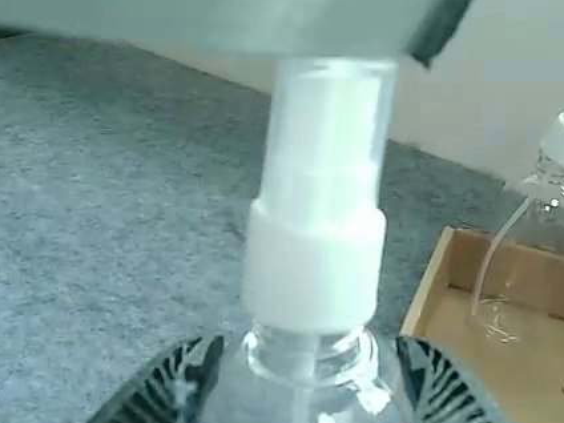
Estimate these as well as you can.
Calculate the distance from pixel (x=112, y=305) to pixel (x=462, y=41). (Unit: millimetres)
~312 mm

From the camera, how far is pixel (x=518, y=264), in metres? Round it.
~0.31 m

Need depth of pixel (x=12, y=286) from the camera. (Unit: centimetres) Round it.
~34 cm

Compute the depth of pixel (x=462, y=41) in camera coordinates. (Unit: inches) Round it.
~18 in

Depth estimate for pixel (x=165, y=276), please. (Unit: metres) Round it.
~0.35 m

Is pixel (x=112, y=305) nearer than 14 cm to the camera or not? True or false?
false

